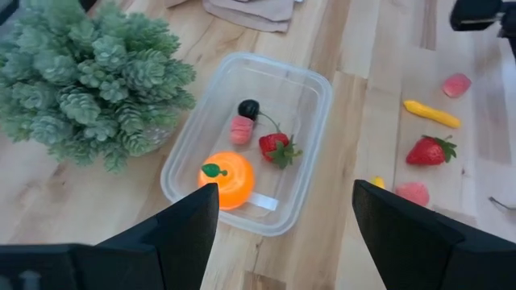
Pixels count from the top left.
<question>If the gripper's shell got scuffed by the pink berry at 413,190, which side, left or right in the camera's view, would the scuff least likely be on?</question>
<answer>Left.</answer>
<question>Consider two statements: the orange round toy fruit at 226,170 is to the right of the pink berry, and the orange round toy fruit at 226,170 is to the left of the pink berry. Which statement fails, the second claim or the first claim?</question>
<answer>The first claim.</answer>
<question>Would the small yellow pepper at 414,107 mostly fit inside a crop of the image's right half?</question>
<answer>Yes.</answer>
<question>If I poke the strawberry at 432,151 on its left side, will it slide toward the centre of the photo?</question>
<answer>No.</answer>
<question>Suppose this photo were printed on window glass so it reads correctly from indoors. Seen from outdoors, is the orange round toy fruit at 226,170 to the left or right of the strawberry at 432,151?</question>
<answer>Right.</answer>
<question>Would the orange round toy fruit at 226,170 have a bigger row number than the small yellow pepper at 414,107 in an image array where row 0 is the top?</question>
<answer>Yes.</answer>
